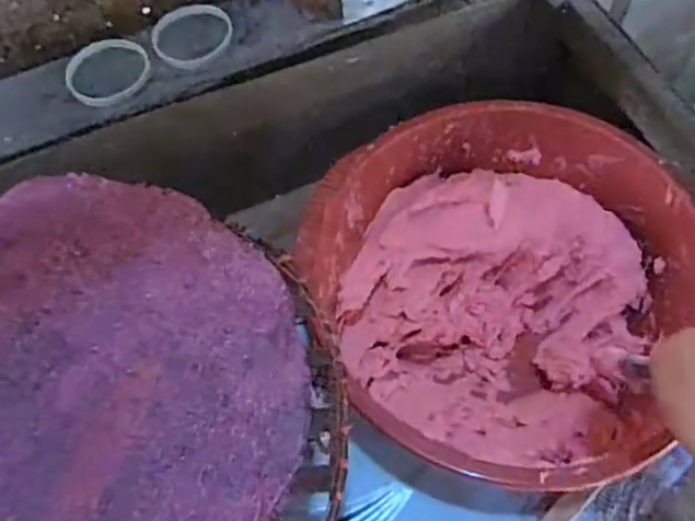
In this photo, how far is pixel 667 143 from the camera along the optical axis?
1.993 ft

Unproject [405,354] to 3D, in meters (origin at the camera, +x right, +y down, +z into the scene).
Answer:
(0.060, 0.096, 0.684)

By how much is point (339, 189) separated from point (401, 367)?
186 millimetres

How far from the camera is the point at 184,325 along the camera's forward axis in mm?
501

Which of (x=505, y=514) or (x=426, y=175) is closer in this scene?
(x=505, y=514)

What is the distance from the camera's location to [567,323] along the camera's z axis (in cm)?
67.8

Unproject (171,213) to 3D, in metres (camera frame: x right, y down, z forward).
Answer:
(-0.140, -0.037, 0.543)

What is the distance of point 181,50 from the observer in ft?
2.52

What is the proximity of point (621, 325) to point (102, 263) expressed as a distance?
49.4 cm

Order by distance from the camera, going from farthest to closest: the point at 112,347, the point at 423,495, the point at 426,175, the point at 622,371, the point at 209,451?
the point at 426,175 > the point at 423,495 > the point at 622,371 > the point at 112,347 > the point at 209,451

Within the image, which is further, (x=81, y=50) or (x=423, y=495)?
(x=81, y=50)

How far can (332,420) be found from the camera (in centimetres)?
45.1

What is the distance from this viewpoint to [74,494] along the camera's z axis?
45.8 cm

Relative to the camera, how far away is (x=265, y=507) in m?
0.43

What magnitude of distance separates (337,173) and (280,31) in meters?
0.23

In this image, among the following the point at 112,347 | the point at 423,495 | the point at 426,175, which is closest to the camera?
the point at 112,347

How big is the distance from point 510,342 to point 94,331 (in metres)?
0.40

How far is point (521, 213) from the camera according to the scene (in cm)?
67.6

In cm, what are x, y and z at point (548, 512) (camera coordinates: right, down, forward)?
(18.4, 23.0, 60.1)

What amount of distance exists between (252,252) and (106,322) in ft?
0.39

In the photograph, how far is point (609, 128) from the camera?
64.5 cm

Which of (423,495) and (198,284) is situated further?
(423,495)

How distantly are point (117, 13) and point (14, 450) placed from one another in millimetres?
501
